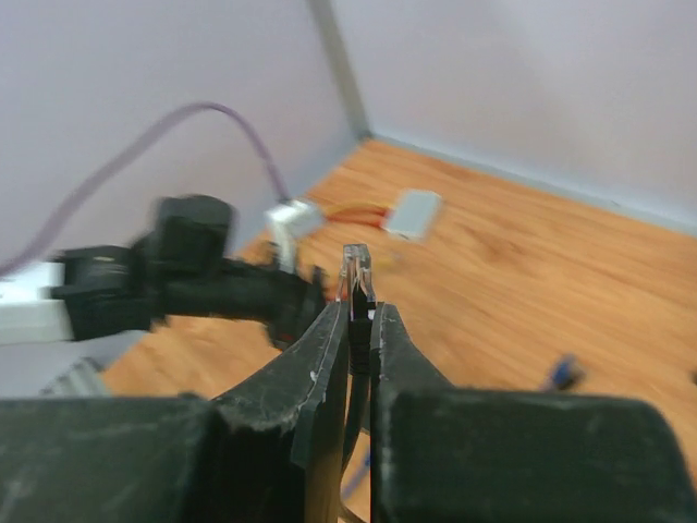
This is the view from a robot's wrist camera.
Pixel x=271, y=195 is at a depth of 980mm.
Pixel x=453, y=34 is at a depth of 731mm.
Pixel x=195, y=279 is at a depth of 446mm.
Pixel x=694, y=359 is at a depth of 526mm.
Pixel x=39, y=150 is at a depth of 681mm.
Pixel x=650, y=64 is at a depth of 552mm.
